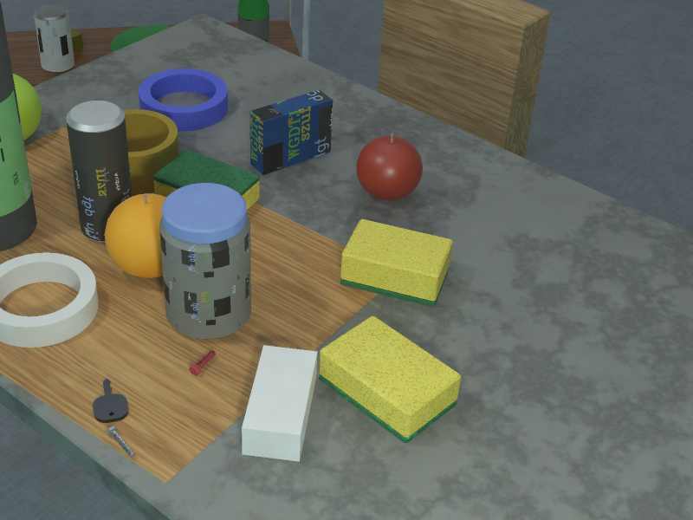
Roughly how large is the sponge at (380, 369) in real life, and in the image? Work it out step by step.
True size ≈ 10.8 cm
Endpoints: (337, 338), (441, 415)
Apparent size = sqrt((441 - 337)^2 + (415 - 338)^2) = 129 px
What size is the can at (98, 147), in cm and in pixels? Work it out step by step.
True size ≈ 11.3 cm
Endpoints: (93, 100), (107, 218)
Apparent size = sqrt((107 - 93)^2 + (218 - 100)^2) = 119 px
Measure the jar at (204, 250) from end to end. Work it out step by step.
True size ≈ 13.6 cm
Endpoints: (203, 183), (207, 338)
Apparent size = sqrt((207 - 203)^2 + (338 - 183)^2) = 155 px
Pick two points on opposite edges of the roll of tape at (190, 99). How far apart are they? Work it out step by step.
True size ≈ 10.0 cm
Endpoints: (139, 99), (227, 99)
Apparent size = 227 - 139 = 88 px
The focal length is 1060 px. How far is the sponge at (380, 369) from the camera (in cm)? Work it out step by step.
Depth = focal length * true size / apparent size = 1060 * 10.8 / 129 = 88.7 cm
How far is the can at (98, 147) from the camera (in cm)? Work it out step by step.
Depth = focal length * true size / apparent size = 1060 * 11.3 / 119 = 100.7 cm
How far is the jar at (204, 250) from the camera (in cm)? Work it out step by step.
Depth = focal length * true size / apparent size = 1060 * 13.6 / 155 = 93.0 cm
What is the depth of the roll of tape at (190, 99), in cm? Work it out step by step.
Depth = focal length * true size / apparent size = 1060 * 10.0 / 88 = 120.5 cm
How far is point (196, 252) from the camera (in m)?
0.877
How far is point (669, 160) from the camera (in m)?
2.459
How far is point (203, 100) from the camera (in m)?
1.268
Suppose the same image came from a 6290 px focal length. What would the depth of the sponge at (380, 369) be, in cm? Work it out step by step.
Depth = focal length * true size / apparent size = 6290 * 10.8 / 129 = 526.6 cm
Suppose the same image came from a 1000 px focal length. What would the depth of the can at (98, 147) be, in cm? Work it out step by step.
Depth = focal length * true size / apparent size = 1000 * 11.3 / 119 = 95.0 cm
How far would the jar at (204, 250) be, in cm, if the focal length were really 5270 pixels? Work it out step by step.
Depth = focal length * true size / apparent size = 5270 * 13.6 / 155 = 462.4 cm
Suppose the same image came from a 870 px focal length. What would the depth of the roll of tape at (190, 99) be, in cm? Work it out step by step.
Depth = focal length * true size / apparent size = 870 * 10.0 / 88 = 98.9 cm
